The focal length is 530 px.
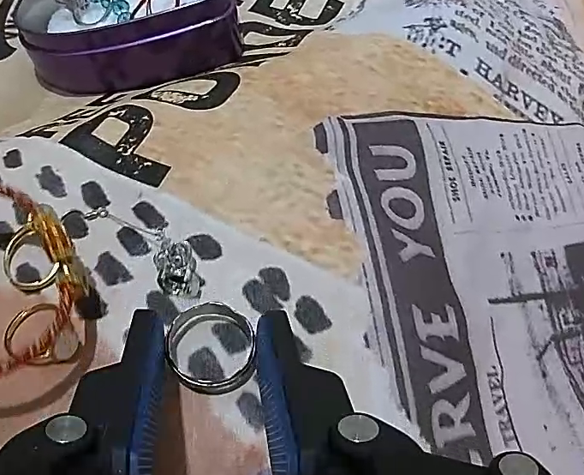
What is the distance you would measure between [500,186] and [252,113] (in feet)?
0.311

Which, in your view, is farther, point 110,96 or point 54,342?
point 110,96

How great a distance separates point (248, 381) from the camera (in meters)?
0.126

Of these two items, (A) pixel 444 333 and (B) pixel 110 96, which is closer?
(A) pixel 444 333

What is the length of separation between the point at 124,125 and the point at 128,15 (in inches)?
2.61

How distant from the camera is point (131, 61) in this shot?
0.202m

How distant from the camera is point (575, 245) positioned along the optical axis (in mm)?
184

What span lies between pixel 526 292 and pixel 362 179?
6.9 cm

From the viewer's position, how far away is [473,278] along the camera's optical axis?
163 mm

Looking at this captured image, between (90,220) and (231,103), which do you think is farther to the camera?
(231,103)

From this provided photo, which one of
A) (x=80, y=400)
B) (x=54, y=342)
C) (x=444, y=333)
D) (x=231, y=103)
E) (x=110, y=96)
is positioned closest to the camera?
(x=80, y=400)

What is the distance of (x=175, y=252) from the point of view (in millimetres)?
145

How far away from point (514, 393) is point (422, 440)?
0.128 ft

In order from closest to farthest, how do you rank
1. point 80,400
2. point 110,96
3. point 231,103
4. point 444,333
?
1. point 80,400
2. point 444,333
3. point 231,103
4. point 110,96

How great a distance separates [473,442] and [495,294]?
0.171 feet

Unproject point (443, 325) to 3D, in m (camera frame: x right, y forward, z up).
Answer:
(0.044, 0.147, -0.025)

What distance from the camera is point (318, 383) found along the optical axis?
97 mm

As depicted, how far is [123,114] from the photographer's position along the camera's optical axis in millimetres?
172

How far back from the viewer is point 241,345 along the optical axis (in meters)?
0.132

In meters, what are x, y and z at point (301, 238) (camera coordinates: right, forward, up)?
(0.003, 0.152, 0.000)

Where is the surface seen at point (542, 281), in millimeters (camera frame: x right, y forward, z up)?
(90, 173, -17)

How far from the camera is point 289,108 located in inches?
6.99

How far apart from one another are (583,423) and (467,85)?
134 millimetres
